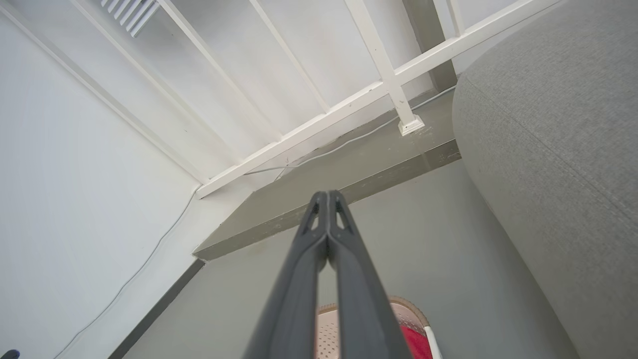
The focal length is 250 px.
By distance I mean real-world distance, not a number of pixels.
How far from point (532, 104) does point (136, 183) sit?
3.589ft

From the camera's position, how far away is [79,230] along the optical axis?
2.658 feet

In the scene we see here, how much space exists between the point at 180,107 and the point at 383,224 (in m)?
0.72

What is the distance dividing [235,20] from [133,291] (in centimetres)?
109.5

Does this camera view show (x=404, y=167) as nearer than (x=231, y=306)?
Yes

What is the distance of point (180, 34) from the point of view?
33.77 inches

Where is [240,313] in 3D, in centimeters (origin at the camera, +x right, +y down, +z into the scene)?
(-24.0, 41.6, 75.4)

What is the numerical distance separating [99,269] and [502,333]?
1202 millimetres

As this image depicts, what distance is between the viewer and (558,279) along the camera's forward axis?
0.23m

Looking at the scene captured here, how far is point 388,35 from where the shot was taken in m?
0.83

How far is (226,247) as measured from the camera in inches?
39.58

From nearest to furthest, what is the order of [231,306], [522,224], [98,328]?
[522,224], [231,306], [98,328]

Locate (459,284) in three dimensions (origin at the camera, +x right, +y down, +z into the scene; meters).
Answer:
(0.272, 0.202, 0.462)

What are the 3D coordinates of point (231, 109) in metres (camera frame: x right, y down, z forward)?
(-0.368, -0.298, 1.032)

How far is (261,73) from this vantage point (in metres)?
0.93

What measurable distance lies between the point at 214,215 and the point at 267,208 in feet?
0.96

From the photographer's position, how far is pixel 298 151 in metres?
1.09

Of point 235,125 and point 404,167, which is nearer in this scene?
point 404,167

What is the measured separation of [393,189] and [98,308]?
45.65 inches

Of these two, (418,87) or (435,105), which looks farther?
(418,87)

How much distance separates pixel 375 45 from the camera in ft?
2.06

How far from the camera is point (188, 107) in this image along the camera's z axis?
80.3 centimetres

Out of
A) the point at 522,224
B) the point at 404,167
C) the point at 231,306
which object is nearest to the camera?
the point at 522,224
